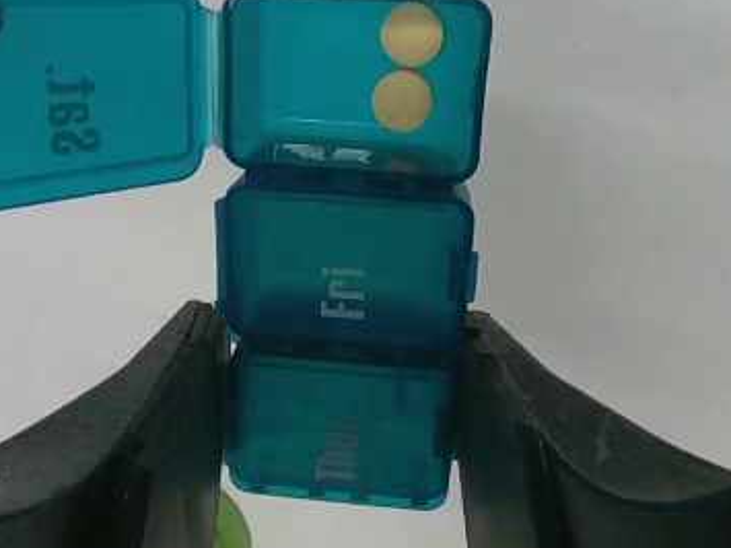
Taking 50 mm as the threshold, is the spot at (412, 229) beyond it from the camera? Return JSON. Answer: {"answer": true}
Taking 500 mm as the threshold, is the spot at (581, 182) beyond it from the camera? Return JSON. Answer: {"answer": false}
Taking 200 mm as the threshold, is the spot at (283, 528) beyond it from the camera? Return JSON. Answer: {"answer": true}
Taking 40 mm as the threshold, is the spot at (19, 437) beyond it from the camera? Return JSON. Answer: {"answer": true}
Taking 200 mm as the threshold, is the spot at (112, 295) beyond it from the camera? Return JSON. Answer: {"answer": true}
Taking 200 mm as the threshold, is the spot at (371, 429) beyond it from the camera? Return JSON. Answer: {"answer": false}
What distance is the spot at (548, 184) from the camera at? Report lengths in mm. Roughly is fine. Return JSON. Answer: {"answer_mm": 228}
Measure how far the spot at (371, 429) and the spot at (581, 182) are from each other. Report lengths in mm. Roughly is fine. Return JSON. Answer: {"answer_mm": 120}
